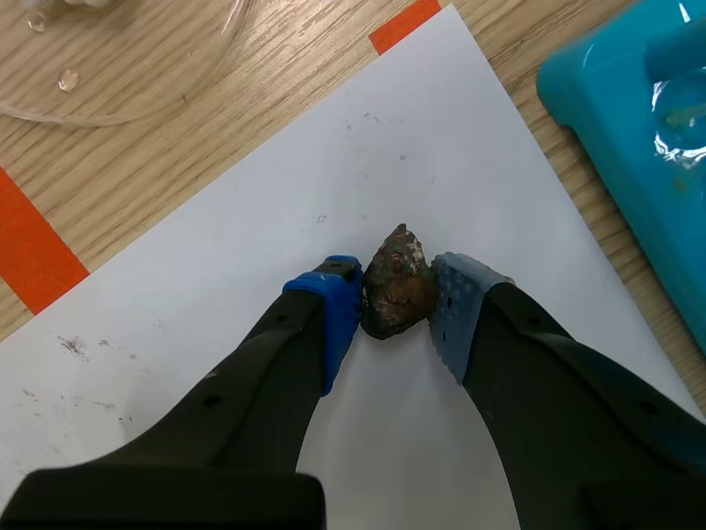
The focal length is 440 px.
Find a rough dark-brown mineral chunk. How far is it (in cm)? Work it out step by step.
Pixel: (398, 278)
Edges: (363, 280), (434, 284)
Size in pixels = √((434 − 363)² + (284 − 280)²) = 71 px
Physical size ≈ 2.1 cm
Depth = focal length × physical size / size in pixels = 440 × 2.1 / 71 = 13.0 cm
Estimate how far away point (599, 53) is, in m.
0.097
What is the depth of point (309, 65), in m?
0.109
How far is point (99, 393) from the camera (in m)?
0.121
